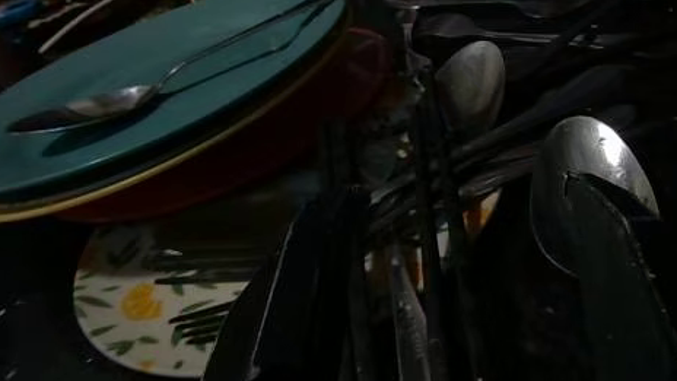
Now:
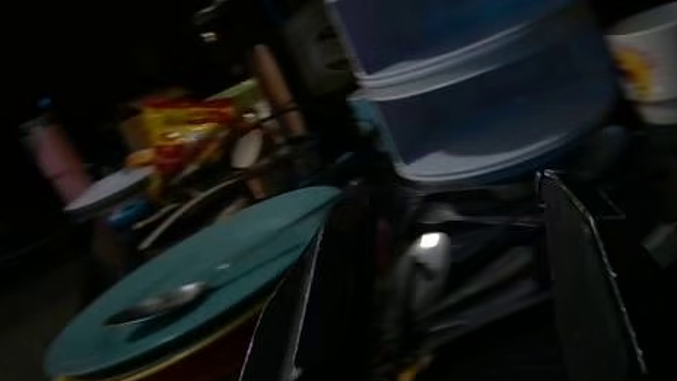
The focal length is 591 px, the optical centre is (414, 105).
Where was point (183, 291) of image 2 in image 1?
[122, 94]
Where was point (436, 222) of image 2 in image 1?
[454, 35]
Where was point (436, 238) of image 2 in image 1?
[484, 48]
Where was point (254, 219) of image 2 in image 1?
[211, 12]
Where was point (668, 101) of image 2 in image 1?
out of view
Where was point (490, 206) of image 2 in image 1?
[517, 23]
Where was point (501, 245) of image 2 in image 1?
[562, 65]
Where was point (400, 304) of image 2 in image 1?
[448, 126]
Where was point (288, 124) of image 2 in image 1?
out of view
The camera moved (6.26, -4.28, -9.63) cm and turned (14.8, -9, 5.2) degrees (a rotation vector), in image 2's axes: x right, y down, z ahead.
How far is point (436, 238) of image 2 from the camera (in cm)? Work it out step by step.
In image 1: (484, 48)
Lens distortion: small
Without the rotation = (484, 48) rotated by (-14.8, 9, -5.2) degrees = (583, 192)
Disparity in x = 583 - 436 = 147 px
Pixels from centre = 583 - 414 = 169 px
Depth = (focal length · move right - pixels from centre · move ahead) / disparity = (591 · 6.26 - 169 · (-9.63)) / 147 = (3699.66 - (-1627.47)) / 147 = 5327.13 / 147 = 36.2 cm
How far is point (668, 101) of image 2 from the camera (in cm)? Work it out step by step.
In image 1: out of view, so can't triangulate
Depth by eye ≈ 44.9 cm
